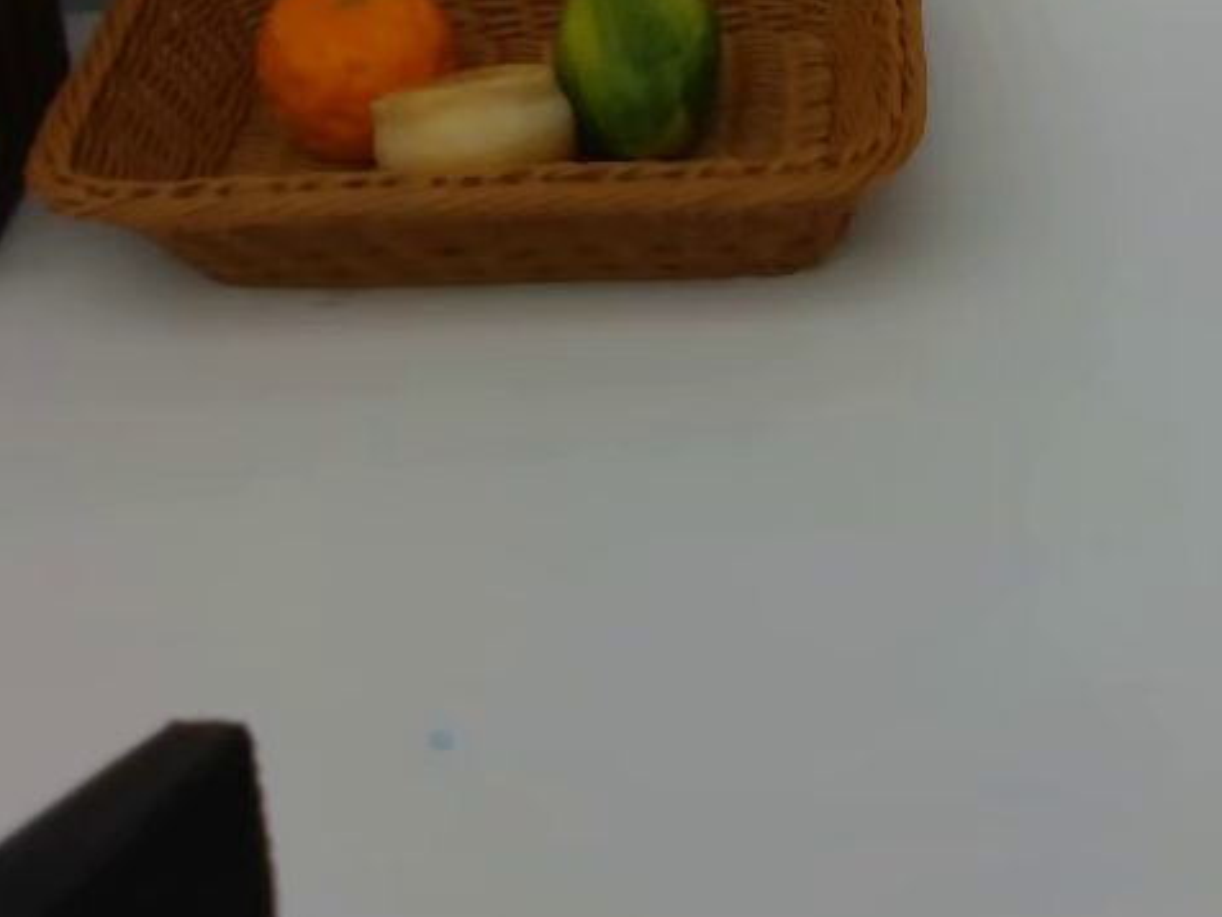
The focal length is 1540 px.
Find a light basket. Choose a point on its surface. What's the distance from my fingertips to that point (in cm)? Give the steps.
Where the fingertips would meet: pixel (868, 788), depth ≈ 12.0 cm
Light basket: pixel (481, 227), depth ≈ 52.6 cm
Forward = object depth − fingertip depth = 52.6 − 12.0 = 40.6 cm
Right of the fingertips ≈ -11.6 cm
Down from the fingertips ≈ -8.6 cm
Distance = √(forward² + right² + down²) = √(40.6² + (-11.6)² + (-8.6)²) = 43.1 cm
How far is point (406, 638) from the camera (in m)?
0.46
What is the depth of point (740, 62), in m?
0.65
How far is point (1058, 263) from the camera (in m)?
0.56
